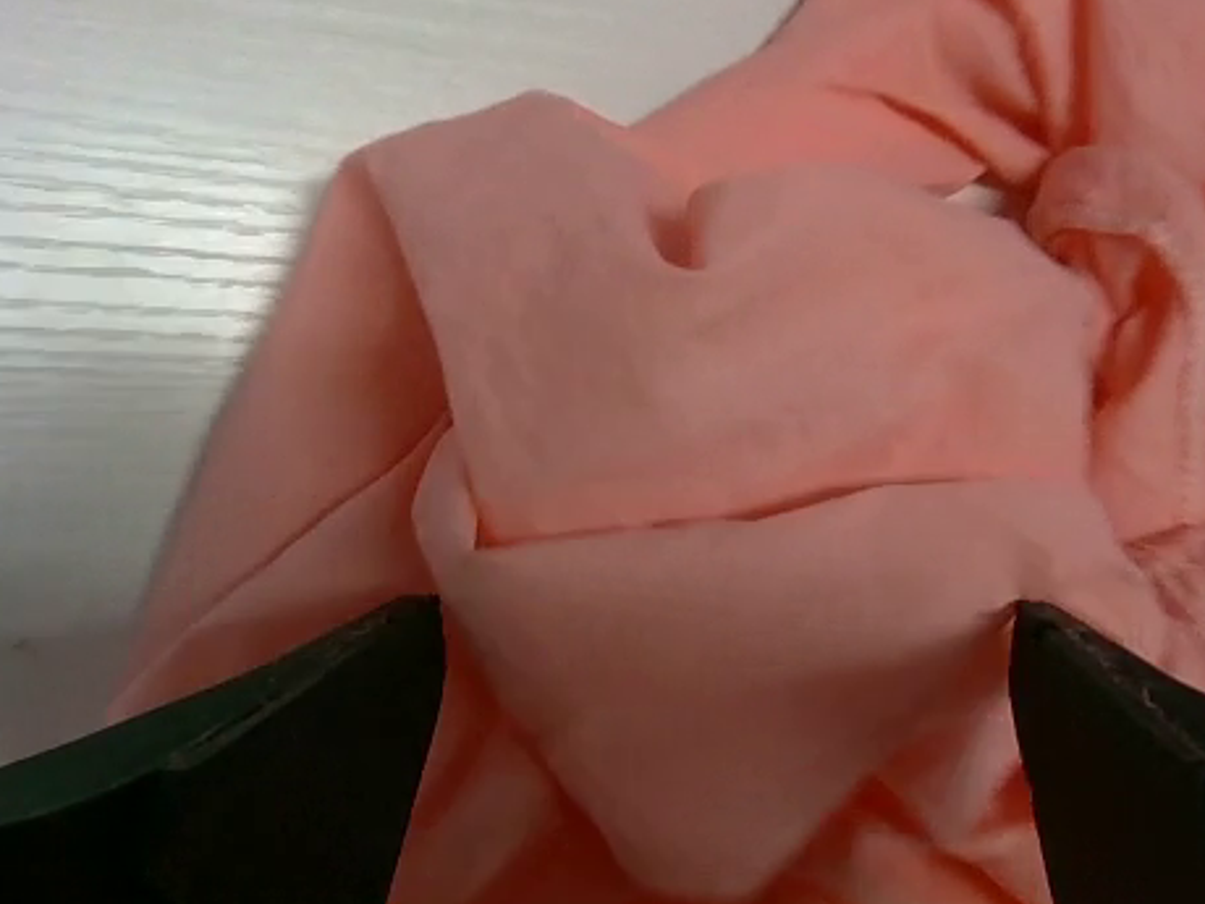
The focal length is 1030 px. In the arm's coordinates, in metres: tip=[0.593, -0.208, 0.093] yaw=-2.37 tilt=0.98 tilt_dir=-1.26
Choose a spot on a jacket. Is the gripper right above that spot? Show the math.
Jacket: at (726, 653)
Where the gripper would land: (721, 623)
Error right in the picture ~ -0.004 m
Error up in the picture ~ -0.001 m
Picture right, in the arm's axes = (cos(yaw), sin(yaw)) = (cos(-2.37), sin(-2.37)) = (-0.717, -0.697)
Picture up, in the arm's axes = (-sin(yaw), cos(yaw)) = (0.697, -0.717)
Move = error right * picture right + error up * picture up = -0.004 * (-0.717, -0.697) + (-0.001) * (0.697, -0.717) = (0.002, 0.004) m
Goal = tip + move = (0.593, -0.208) + (0.002, 0.004) = (0.595, -0.204) m
Distance to move = sqrt(0.002**2 + 0.004**2) = 0.004 m
Lined up (within 0.02 m)? 0.004 < 0.02, so yes
